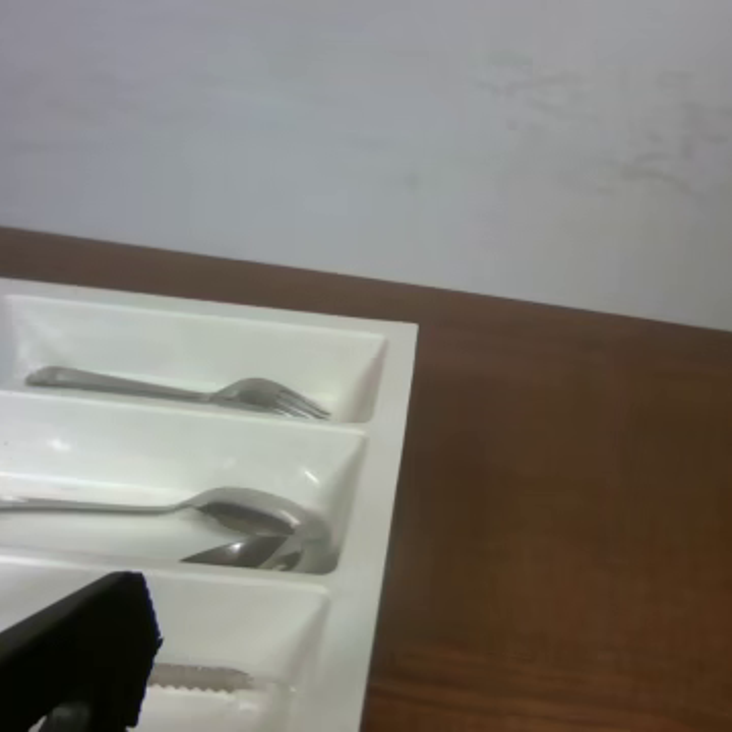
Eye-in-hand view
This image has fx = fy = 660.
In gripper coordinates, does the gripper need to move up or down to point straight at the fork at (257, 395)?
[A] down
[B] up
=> A
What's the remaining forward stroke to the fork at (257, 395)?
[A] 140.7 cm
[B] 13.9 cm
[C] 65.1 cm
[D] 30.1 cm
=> D
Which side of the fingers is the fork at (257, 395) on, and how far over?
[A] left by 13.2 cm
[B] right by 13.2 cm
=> A
